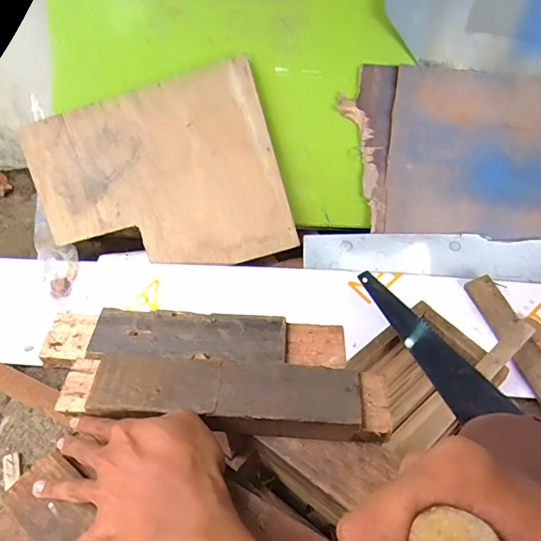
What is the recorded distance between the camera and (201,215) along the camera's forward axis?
0.960 meters

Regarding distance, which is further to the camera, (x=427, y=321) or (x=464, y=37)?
(x=464, y=37)

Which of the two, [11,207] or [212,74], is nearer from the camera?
[212,74]

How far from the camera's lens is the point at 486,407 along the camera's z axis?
71.6cm

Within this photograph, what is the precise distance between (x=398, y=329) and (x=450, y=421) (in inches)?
6.45

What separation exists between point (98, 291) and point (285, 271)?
1.316ft

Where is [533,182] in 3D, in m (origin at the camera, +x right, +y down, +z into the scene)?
(0.550, -0.183, 0.940)

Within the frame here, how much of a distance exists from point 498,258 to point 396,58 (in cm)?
46.0

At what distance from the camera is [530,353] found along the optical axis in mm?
821

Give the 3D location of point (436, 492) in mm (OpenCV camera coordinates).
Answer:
(57, 77, 155)

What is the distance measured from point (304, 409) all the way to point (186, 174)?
66.9 cm

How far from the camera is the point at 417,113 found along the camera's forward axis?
924 millimetres

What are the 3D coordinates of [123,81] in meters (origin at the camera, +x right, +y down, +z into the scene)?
(-0.314, -0.404, 0.963)

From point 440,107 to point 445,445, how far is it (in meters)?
0.902

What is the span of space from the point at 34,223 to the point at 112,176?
30.9 centimetres

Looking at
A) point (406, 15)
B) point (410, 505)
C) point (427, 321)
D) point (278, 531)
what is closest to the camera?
point (410, 505)

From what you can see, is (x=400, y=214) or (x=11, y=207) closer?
(x=400, y=214)

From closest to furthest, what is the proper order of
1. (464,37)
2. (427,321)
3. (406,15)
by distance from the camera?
(427,321) → (464,37) → (406,15)

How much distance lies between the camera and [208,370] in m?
0.425

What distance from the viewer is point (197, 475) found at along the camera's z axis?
1.039ft

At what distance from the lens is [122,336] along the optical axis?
1.494 ft

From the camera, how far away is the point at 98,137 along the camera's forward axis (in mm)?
939

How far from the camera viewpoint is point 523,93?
3.010 ft
